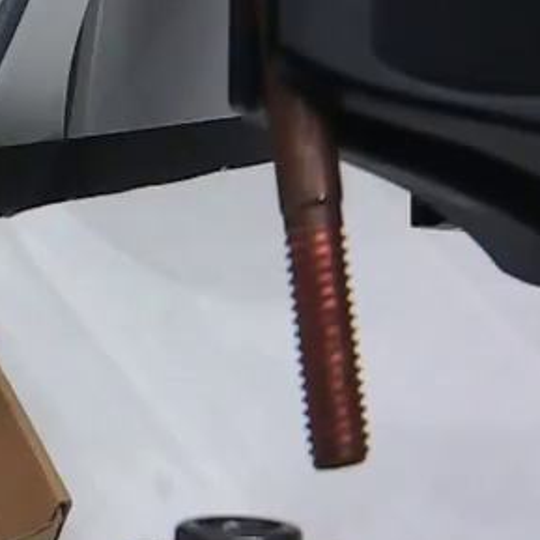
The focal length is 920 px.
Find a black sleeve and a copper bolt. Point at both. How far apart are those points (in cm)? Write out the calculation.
Black sleeve: at (240, 537), depth ~ 10.4 cm
Copper bolt: at (322, 339), depth ~ 12.4 cm
Difference across the image ~ 2.5 cm
Depth difference = 12.4 - 10.4 = 2.0 cm
Total distance = sqrt(difference across the image**2 + depth difference**2) = sqrt(2.5**2 + 2.0**2) = 3.2 cm
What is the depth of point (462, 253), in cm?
67.4
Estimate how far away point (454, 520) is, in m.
0.490
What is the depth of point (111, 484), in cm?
42.4
